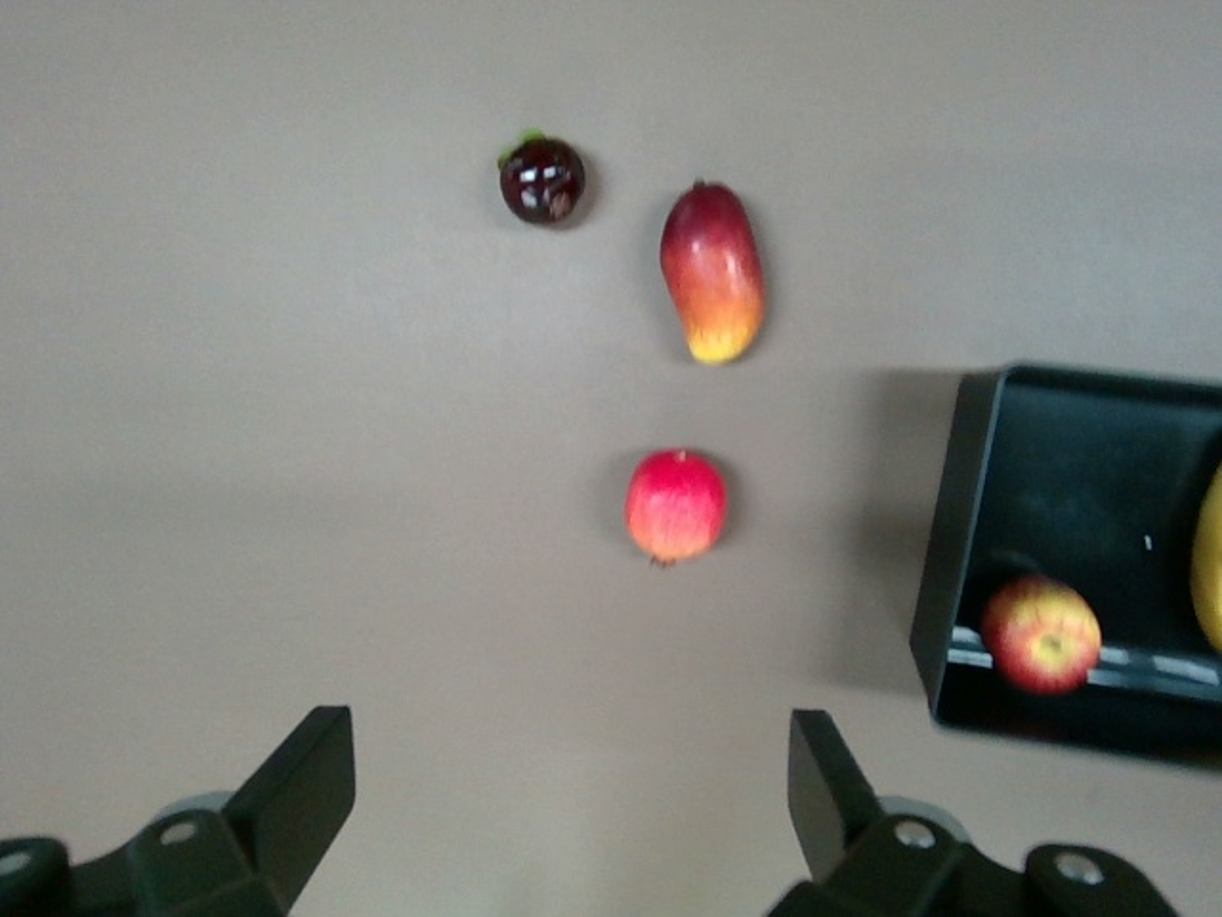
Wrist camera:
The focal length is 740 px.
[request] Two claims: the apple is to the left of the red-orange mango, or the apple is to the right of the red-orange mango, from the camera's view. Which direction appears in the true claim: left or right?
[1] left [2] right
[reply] 2
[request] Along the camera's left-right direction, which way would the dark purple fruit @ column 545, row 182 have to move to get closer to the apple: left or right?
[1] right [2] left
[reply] 1
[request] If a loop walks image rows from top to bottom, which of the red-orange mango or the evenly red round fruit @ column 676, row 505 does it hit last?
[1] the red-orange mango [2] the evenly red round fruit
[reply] 2
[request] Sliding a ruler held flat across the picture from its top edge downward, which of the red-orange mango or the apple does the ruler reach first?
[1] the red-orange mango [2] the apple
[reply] 1
